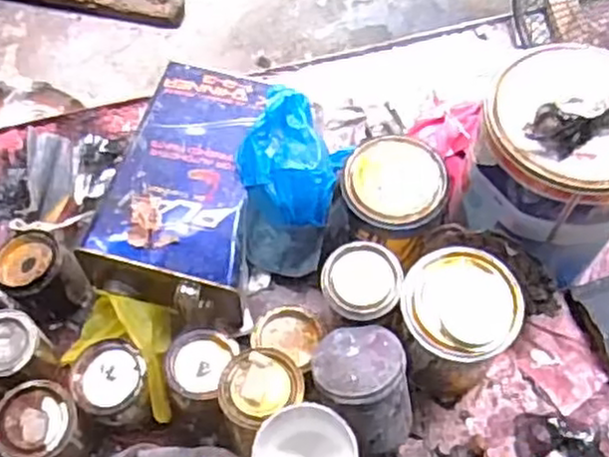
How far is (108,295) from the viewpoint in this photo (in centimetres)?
70.4

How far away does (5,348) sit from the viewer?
0.70 m

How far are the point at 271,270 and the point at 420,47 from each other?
36.3 centimetres

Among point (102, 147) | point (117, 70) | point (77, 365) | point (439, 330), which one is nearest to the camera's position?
point (439, 330)

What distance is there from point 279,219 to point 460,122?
251 mm

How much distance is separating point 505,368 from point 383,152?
0.854 ft

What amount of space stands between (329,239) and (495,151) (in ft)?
0.78

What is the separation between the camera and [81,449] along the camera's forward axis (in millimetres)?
689

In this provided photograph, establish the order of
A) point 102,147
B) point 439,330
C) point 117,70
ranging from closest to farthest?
point 439,330 → point 102,147 → point 117,70

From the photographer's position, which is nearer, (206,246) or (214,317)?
(206,246)

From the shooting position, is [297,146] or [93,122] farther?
[93,122]

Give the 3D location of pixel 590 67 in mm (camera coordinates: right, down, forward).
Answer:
(258, -145, 653)

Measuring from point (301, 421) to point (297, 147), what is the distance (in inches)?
10.35

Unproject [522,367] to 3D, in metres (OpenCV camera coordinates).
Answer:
(0.227, 0.145, 0.752)

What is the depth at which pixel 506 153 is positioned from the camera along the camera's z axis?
2.044ft

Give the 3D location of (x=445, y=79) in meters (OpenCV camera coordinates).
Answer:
(0.174, -0.185, 0.894)

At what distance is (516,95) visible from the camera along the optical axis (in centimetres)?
64.1

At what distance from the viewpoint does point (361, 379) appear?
59.7 cm

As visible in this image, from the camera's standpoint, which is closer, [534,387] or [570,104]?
[570,104]

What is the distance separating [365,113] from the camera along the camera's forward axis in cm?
88.9

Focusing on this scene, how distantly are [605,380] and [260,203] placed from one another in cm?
39.5

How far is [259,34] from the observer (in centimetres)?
187.5

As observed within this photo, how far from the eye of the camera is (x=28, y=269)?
0.72m
